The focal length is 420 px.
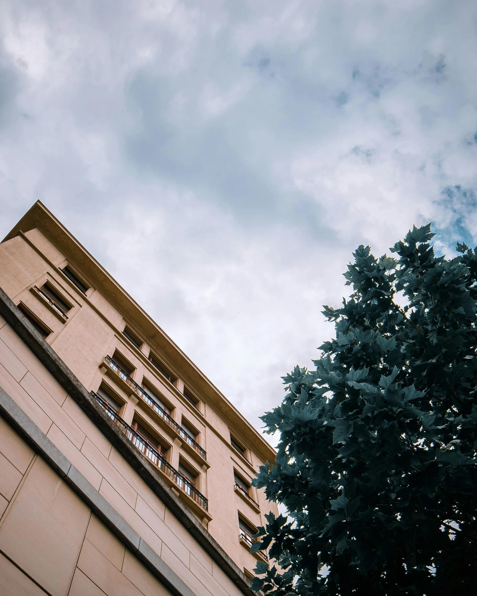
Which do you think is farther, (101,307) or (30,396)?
(101,307)

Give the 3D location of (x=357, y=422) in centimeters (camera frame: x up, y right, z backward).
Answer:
(-147, 140, -498)

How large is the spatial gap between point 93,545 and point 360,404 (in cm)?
463

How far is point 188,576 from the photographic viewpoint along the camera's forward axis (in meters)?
8.48

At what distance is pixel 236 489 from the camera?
18.9 m

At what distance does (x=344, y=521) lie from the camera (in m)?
5.18

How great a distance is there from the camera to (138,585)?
691cm

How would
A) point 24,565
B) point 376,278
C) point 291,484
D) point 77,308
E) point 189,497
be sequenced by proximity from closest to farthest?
point 24,565, point 291,484, point 376,278, point 189,497, point 77,308

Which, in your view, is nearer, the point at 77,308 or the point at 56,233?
the point at 77,308

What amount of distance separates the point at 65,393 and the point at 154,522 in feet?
10.4

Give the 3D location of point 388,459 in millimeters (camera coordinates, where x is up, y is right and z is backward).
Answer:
(-1848, 1723, -4824)

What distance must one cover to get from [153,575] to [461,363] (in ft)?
20.6

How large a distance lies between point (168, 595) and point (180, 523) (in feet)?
6.13

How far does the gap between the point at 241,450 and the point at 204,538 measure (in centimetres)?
1609

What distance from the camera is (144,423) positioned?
1631 cm

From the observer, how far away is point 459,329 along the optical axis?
19.0ft

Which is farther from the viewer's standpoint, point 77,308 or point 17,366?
point 77,308

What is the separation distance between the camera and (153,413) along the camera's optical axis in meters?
17.1

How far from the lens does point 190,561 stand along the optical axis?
888 centimetres

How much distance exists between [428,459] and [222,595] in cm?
715

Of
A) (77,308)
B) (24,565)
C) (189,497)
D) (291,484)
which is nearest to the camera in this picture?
(24,565)

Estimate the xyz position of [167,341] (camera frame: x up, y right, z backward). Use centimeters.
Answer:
(-260, -420, -2497)

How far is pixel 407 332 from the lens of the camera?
6680 millimetres
